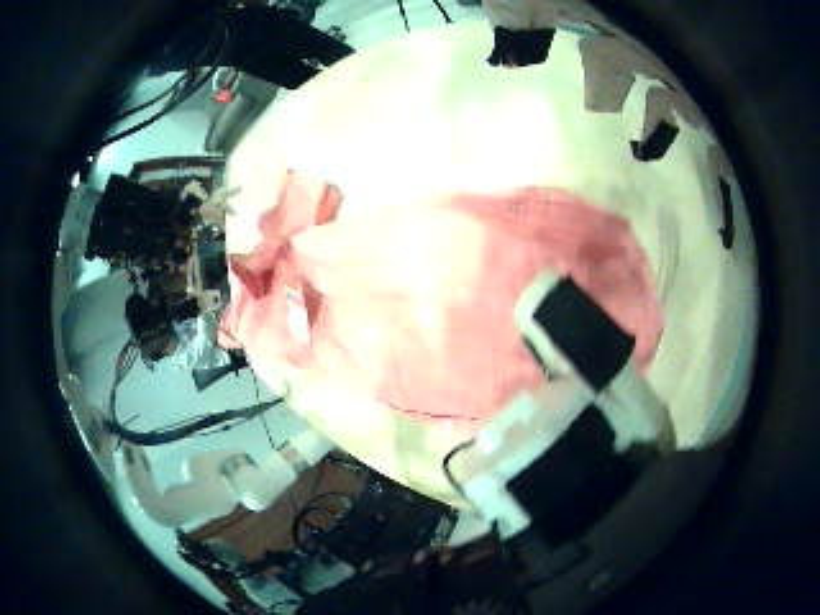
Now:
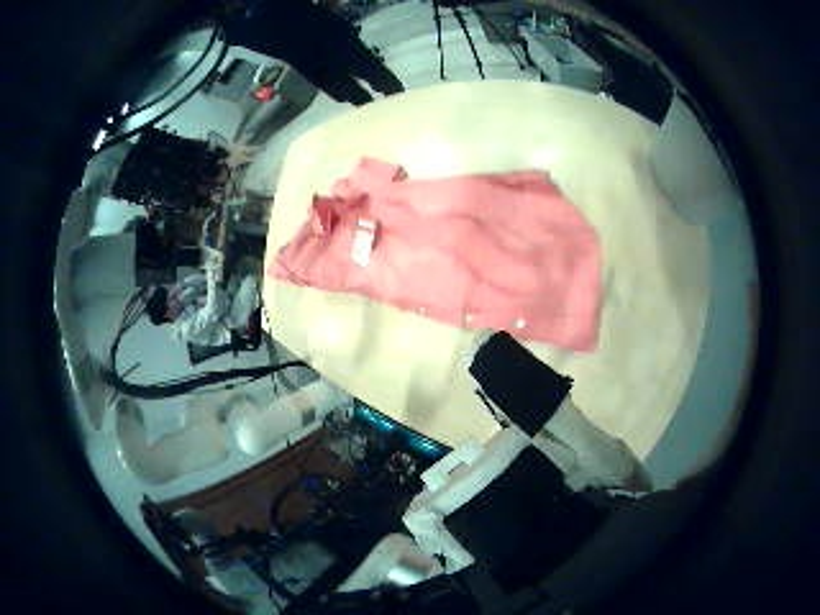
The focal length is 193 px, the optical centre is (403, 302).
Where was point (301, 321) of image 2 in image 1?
[277, 370]
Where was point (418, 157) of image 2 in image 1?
[355, 161]
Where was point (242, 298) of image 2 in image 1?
hidden
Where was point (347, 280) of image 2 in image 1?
[295, 359]
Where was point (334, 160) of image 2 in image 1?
[263, 177]
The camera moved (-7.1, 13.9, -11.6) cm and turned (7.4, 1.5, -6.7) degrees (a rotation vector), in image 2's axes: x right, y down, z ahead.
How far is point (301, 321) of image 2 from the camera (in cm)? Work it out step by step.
Match in image 1: (277, 370)
Lens distortion: too large to triangulate
Depth ≈ 52.7 cm
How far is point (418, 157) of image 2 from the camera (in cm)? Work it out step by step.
Match in image 1: (355, 161)
Lens distortion: too large to triangulate
Depth ≈ 31.5 cm
